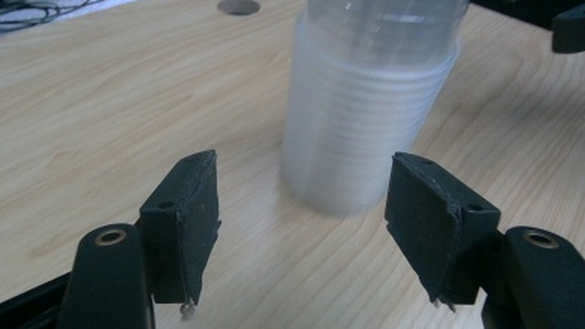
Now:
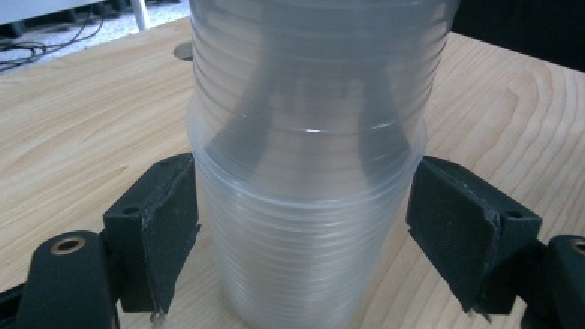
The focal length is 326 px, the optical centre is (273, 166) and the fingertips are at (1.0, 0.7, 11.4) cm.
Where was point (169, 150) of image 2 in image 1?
[228, 83]
